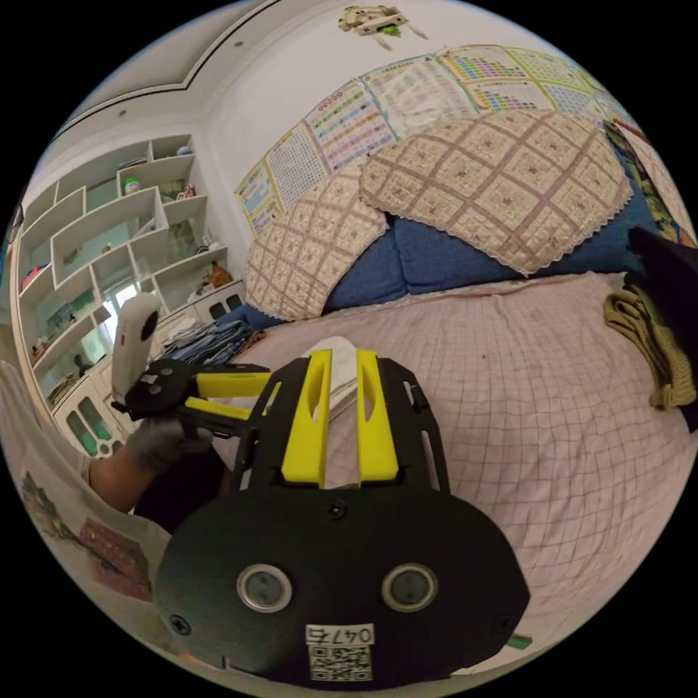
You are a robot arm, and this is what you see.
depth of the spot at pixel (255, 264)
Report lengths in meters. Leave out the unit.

1.189

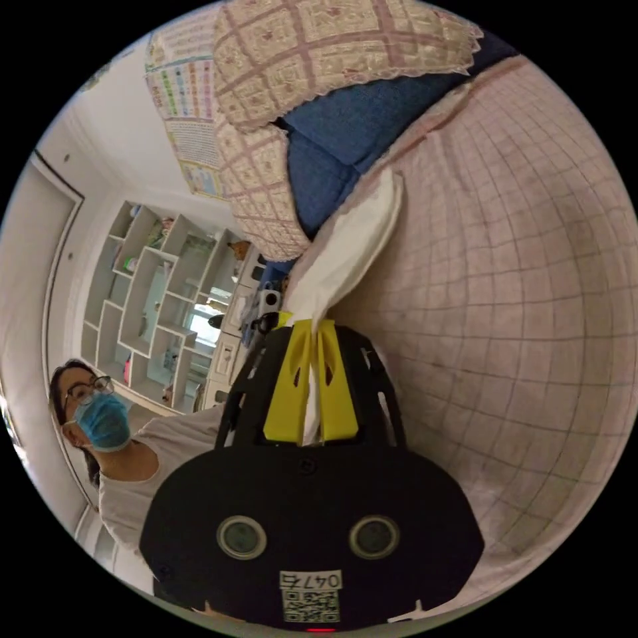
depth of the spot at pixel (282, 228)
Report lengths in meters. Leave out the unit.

0.803

